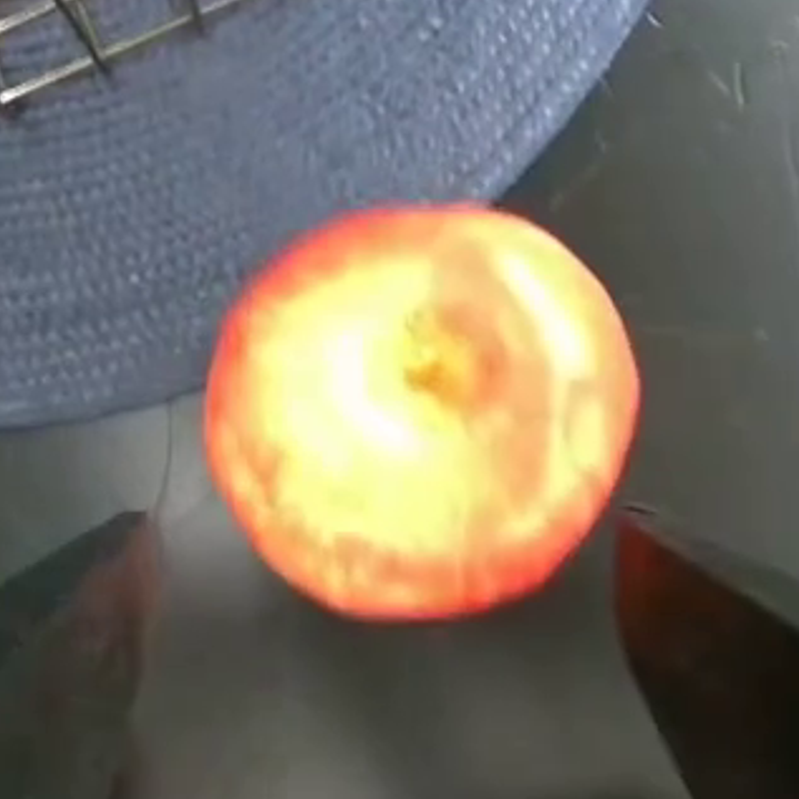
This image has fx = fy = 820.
What is the distance between the camera and the smooth red-yellow apple, in cm? Round it. Number only.
=> 12
For the smooth red-yellow apple, is its width over 5.1 cm? (Y/N)
=> Y
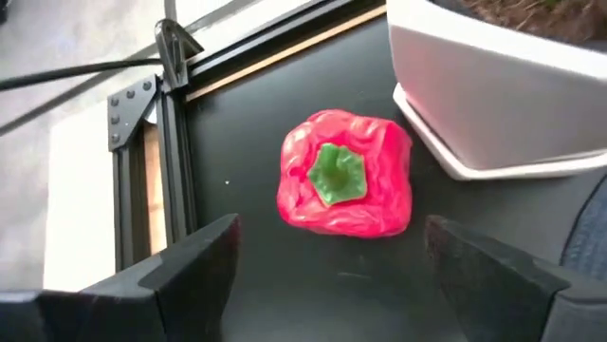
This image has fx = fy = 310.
What is the distance between the camera and the red pepper, in cm? Round it. Number only.
=> 14
For the red pepper, is its width over 10 cm? (Y/N)
=> N
